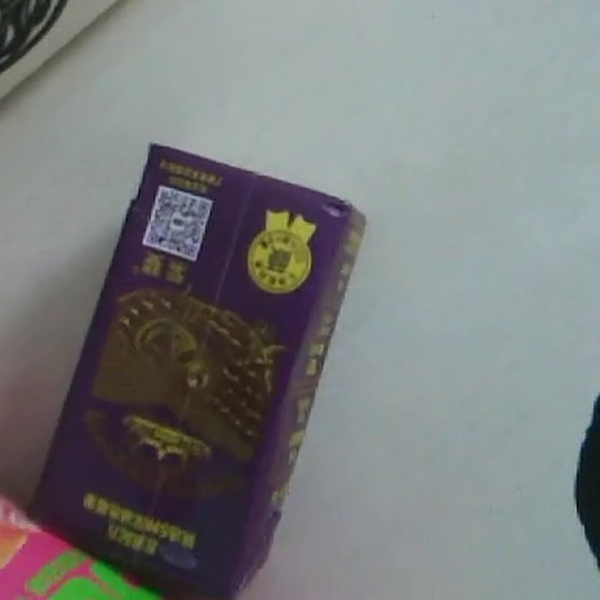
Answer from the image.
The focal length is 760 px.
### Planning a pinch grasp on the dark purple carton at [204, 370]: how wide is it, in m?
0.052 m

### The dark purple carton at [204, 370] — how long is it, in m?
0.085 m

